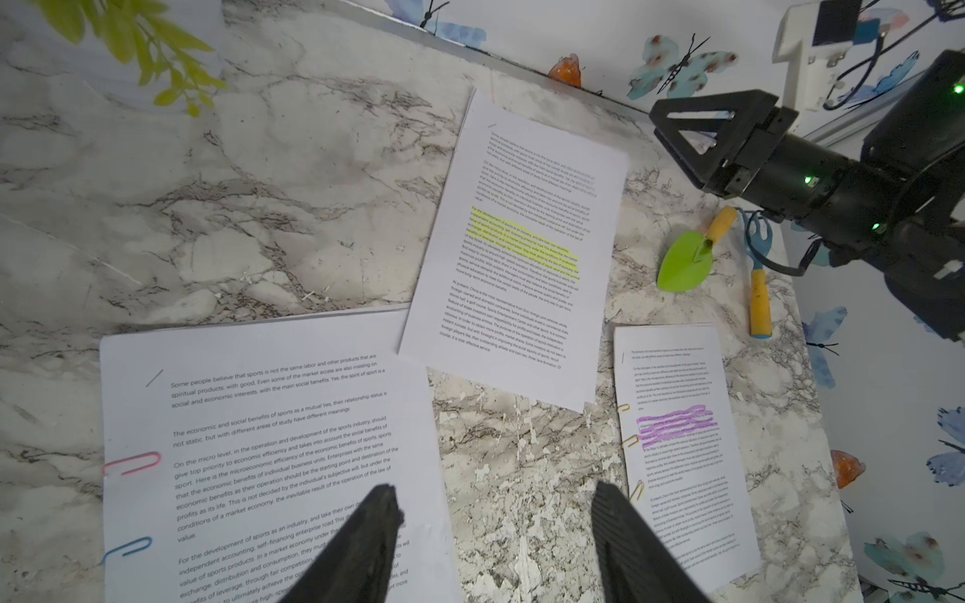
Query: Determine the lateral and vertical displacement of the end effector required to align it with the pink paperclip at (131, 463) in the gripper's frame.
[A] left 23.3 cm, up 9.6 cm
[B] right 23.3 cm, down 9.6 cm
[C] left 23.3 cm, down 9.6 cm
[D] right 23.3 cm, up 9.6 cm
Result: [C] left 23.3 cm, down 9.6 cm
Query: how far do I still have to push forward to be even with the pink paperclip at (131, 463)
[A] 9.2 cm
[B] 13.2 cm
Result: [A] 9.2 cm
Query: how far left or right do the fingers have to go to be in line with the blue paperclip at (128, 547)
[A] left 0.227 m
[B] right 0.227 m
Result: [A] left 0.227 m
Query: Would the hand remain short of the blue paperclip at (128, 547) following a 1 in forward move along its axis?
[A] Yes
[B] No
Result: [A] Yes
